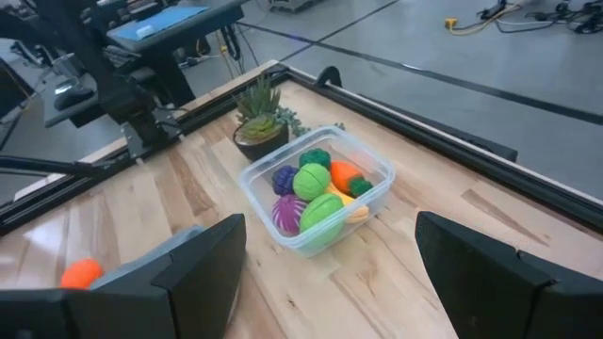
### Is the distance from the camera to the point at (229, 38) smaller than the distance from the camera to the point at (138, 278)? Write 1 for yes and 0 for no.
0

### Tell me if the point at (80, 235) is farther away than the point at (482, 109). Write 1 for yes and 0 for no.
0

### Say the depth of the point at (286, 73). Use a full sentence.
From the look of it, the point at (286, 73) is 0.80 m from the camera.

